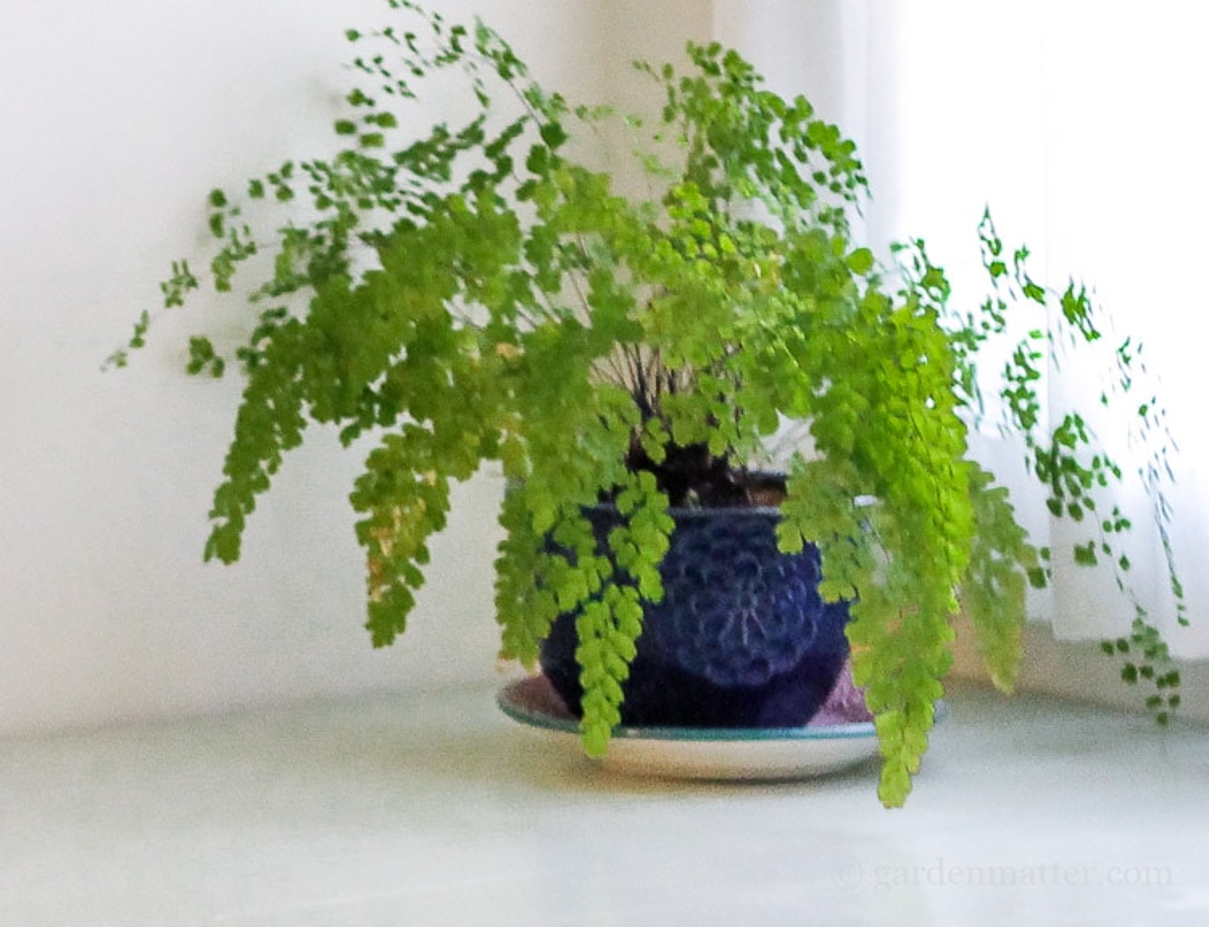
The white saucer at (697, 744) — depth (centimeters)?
119.1 cm
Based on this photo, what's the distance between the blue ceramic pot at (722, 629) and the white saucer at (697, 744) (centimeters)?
6.0 cm
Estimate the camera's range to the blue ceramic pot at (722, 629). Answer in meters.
1.197 m
